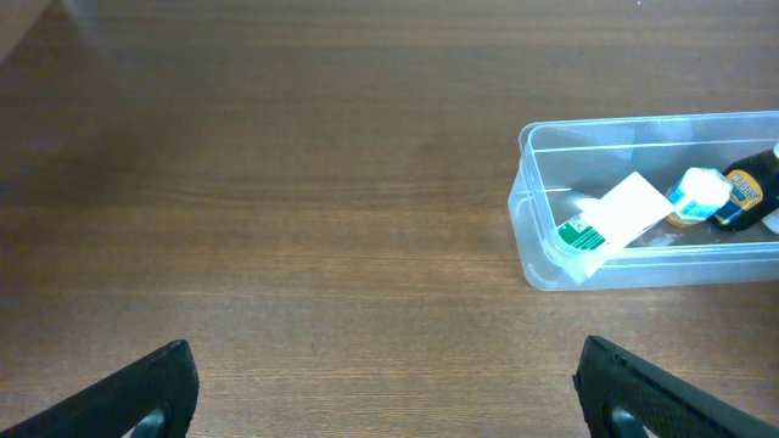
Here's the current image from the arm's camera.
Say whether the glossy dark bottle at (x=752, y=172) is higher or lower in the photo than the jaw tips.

higher

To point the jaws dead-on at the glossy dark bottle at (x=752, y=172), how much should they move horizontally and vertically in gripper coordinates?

32.9cm to the right; 4.5cm down

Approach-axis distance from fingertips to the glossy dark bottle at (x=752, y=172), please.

27.0cm

